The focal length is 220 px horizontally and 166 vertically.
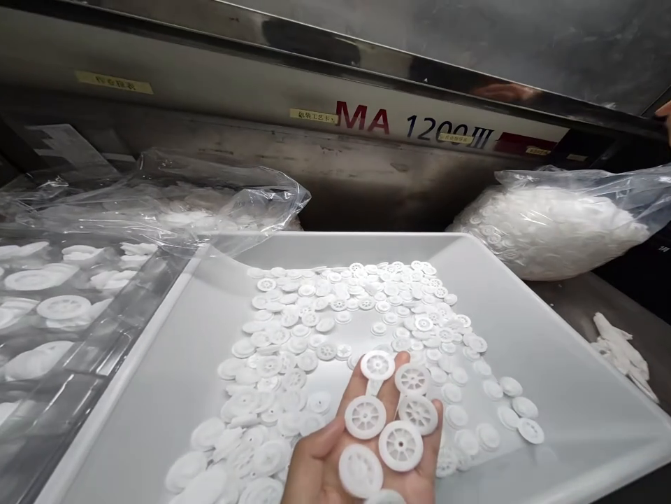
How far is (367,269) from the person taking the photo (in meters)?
0.433

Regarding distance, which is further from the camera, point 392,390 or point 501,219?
point 501,219

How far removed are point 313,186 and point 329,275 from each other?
0.820 feet

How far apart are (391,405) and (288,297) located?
25.6cm

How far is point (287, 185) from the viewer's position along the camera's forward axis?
323mm

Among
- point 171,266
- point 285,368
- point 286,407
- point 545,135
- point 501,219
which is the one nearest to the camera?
point 286,407

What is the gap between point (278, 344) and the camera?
0.313 metres

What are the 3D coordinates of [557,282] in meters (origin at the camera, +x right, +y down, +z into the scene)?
(0.520, 0.098, 0.435)

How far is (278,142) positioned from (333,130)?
3.85 inches

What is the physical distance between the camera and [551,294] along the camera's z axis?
16.55 inches

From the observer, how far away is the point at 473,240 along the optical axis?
38.3 centimetres

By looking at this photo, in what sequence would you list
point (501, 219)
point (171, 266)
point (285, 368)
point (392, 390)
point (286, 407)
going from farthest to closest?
1. point (501, 219)
2. point (171, 266)
3. point (285, 368)
4. point (286, 407)
5. point (392, 390)

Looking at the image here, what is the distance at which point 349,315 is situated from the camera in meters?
0.355

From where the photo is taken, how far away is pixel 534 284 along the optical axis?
428mm

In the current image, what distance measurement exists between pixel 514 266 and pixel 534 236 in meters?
0.099

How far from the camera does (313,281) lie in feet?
1.344

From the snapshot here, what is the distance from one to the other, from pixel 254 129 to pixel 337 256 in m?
0.309

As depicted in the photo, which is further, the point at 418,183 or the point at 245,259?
the point at 418,183

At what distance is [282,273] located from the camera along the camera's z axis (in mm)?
420

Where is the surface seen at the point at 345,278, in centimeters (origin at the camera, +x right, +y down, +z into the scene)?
(2.1, 6.6, 42.1)

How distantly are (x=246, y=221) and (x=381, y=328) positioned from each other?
30.9 centimetres

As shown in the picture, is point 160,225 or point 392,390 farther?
point 160,225

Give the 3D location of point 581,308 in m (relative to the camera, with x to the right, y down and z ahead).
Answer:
(0.533, 0.164, 0.392)
